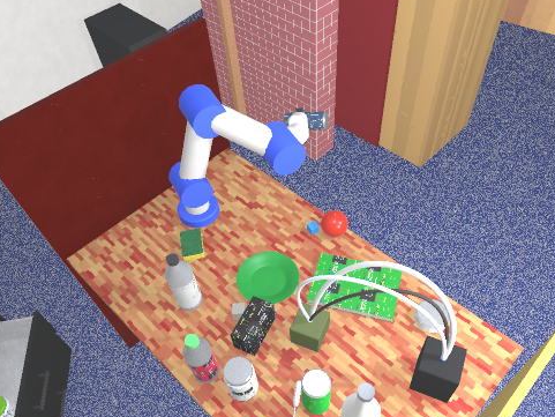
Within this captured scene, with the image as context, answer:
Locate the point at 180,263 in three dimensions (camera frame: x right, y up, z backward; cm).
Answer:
(-23.9, -13.8, -115.7)

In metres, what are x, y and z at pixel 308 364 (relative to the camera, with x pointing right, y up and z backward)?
(0.079, -0.390, -1.146)

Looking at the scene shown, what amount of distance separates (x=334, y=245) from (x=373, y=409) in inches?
23.49

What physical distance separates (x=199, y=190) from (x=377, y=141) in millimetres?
1444

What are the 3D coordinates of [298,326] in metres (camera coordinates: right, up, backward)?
(0.052, -0.290, -1.135)

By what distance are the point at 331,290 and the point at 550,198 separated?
5.148 ft

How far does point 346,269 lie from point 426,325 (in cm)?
31.4

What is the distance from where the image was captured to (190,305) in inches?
49.21

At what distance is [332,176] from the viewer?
2.45 meters

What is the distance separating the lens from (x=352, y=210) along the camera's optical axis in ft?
7.49

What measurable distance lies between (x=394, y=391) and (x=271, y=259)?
0.49m

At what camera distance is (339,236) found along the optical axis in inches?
54.33

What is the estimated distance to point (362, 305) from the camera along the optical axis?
4.011 ft

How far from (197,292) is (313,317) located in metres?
0.33

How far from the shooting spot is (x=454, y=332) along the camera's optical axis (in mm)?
954

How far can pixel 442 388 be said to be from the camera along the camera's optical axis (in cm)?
101.3

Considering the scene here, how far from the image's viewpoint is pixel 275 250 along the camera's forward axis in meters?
1.39

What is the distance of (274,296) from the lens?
1274 mm
